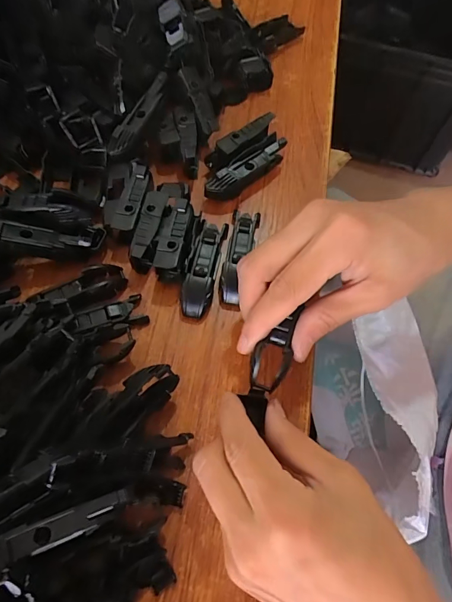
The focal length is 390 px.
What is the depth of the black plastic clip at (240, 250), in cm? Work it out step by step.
Edge pixels: (247, 213), (227, 307)
Physical span ≈ 6.6 cm
Apparent span = √((247 - 227)² + (307 - 213)²) = 96 px
Distance from the camera = focal length × physical span / apparent span = 390 × 6.6 / 96 = 26.8 cm
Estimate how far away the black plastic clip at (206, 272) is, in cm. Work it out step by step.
Edge pixels: (212, 223), (189, 319)
Physical span ≈ 6.5 cm
Apparent span = √((212 - 189)² + (319 - 223)²) = 99 px
Distance from the camera = focal length × physical span / apparent span = 390 × 6.5 / 99 = 25.6 cm
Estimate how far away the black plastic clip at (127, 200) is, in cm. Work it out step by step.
Edge pixels: (133, 160), (122, 232)
Physical span ≈ 4.9 cm
Apparent span = √((133 - 122)² + (232 - 160)²) = 73 px
Distance from the camera = focal length × physical span / apparent span = 390 × 4.9 / 73 = 26.2 cm
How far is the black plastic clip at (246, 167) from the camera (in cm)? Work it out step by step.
Edge pixels: (205, 197), (287, 142)
Physical span ≈ 7.3 cm
Apparent span = √((287 - 205)² + (197 - 142)²) = 99 px
Distance from the camera = focal length × physical span / apparent span = 390 × 7.3 / 99 = 28.8 cm
